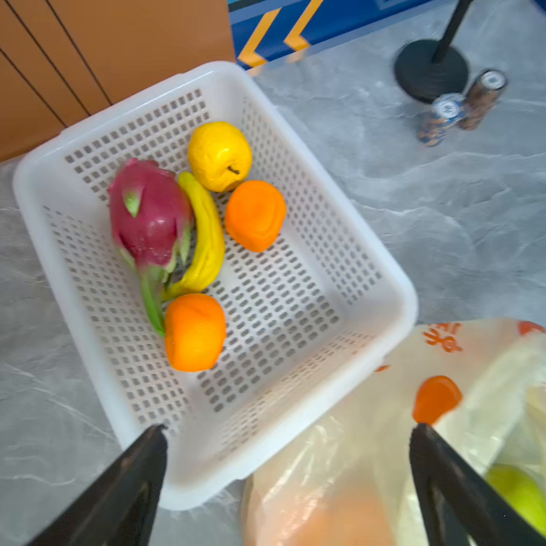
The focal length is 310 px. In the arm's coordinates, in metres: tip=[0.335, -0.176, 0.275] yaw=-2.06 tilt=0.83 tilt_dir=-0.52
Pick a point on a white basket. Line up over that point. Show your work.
White basket: pixel (320, 304)
Where the gripper would land: (280, 413)
Offset right in the image ≈ 0.048 m
Offset up in the image ≈ 0.107 m
Image right, in the arm's axes = (cos(yaw), sin(yaw)) = (cos(-2.06), sin(-2.06)) = (-0.470, -0.883)
Image up, in the arm's axes = (-sin(yaw), cos(yaw)) = (0.883, -0.470)
Move = offset right × image right + offset up × image up = 0.048 × (-0.470, -0.883) + 0.107 × (0.883, -0.470) = (0.072, -0.093) m
New position = tip + move = (0.335, -0.176) + (0.072, -0.093) = (0.407, -0.269) m
Length of the move = √(0.072² + (-0.093)²) = 0.118 m
Lined up before moving (within 0.02 m)? 0.118 ≥ 0.02, so no
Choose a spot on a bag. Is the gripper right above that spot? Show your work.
Bag: pixel (487, 399)
Where the gripper would land: (280, 413)
Offset right in the image ≈ 0.130 m
Offset up in the image ≈ 0.010 m
Image right, in the arm's axes = (cos(yaw), sin(yaw)) = (cos(-2.06), sin(-2.06)) = (-0.470, -0.883)
Image up, in the arm's axes = (-sin(yaw), cos(yaw)) = (0.883, -0.470)
Move = offset right × image right + offset up × image up = 0.130 × (-0.470, -0.883) + 0.010 × (0.883, -0.470) = (-0.052, -0.119) m
New position = tip + move = (0.335, -0.176) + (-0.052, -0.119) = (0.283, -0.295) m
Length of the move = √((-0.052)² + (-0.119)²) = 0.130 m
Lined up (within 0.02 m)? 0.130 ≥ 0.02, so no
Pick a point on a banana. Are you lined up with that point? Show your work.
Banana: pixel (201, 274)
Where the gripper would land: (280, 413)
Offset right in the image ≈ -0.089 m
Offset up in the image ≈ 0.133 m
Image right, in the arm's axes = (cos(yaw), sin(yaw)) = (cos(-2.06), sin(-2.06)) = (-0.470, -0.883)
Image up, in the arm's axes = (-sin(yaw), cos(yaw)) = (0.883, -0.470)
Move = offset right × image right + offset up × image up = -0.089 × (-0.470, -0.883) + 0.133 × (0.883, -0.470) = (0.159, 0.016) m
New position = tip + move = (0.335, -0.176) + (0.159, 0.016) = (0.494, -0.160) m
Length of the move = √(0.159² + 0.016²) = 0.160 m
Lined up (within 0.02 m)? 0.160 ≥ 0.02, so no
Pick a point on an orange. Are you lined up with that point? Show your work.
Orange: pixel (195, 325)
Where the gripper would land: (280, 413)
Offset right in the image ≈ -0.081 m
Offset up in the image ≈ 0.071 m
Image right, in the arm's axes = (cos(yaw), sin(yaw)) = (cos(-2.06), sin(-2.06)) = (-0.470, -0.883)
Image up, in the arm's axes = (-sin(yaw), cos(yaw)) = (0.883, -0.470)
Move = offset right × image right + offset up × image up = -0.081 × (-0.470, -0.883) + 0.071 × (0.883, -0.470) = (0.101, 0.038) m
New position = tip + move = (0.335, -0.176) + (0.101, 0.038) = (0.436, -0.138) m
Length of the move = √(0.101² + 0.038²) = 0.108 m
Lined up (within 0.02 m)? 0.108 ≥ 0.02, so no
